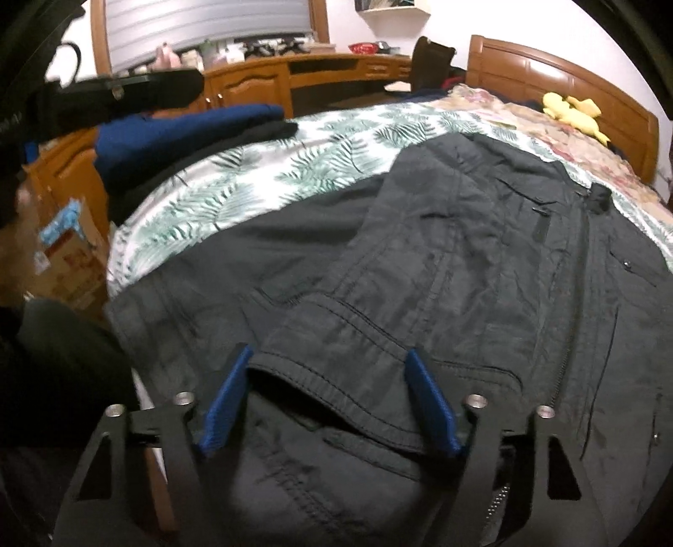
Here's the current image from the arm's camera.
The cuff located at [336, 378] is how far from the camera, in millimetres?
101 millimetres

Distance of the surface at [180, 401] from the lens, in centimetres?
6.5 centimetres

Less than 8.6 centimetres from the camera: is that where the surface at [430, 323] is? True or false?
false

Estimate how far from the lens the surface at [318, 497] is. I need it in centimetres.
7.5 centimetres

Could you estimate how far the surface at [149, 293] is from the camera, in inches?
5.5 inches

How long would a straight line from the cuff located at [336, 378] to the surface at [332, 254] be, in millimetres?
99 millimetres

